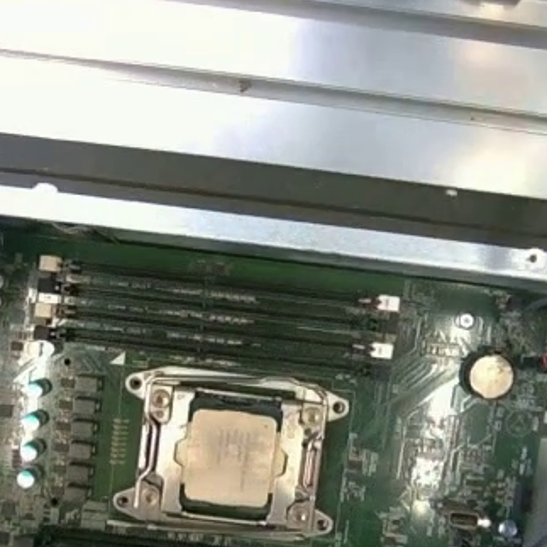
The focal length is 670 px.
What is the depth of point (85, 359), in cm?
31.2
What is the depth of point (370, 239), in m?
0.157
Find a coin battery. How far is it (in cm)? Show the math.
Location: (490, 371)
Edge pixels: (459, 374), (513, 374)
Span in the image = 513 - 459 = 54 px
Real span ≈ 2.4 cm
Distance from the camera = focal length · real span / span in the image = 670 · 2.4 / 54 = 29.8 cm
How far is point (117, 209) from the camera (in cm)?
15.8
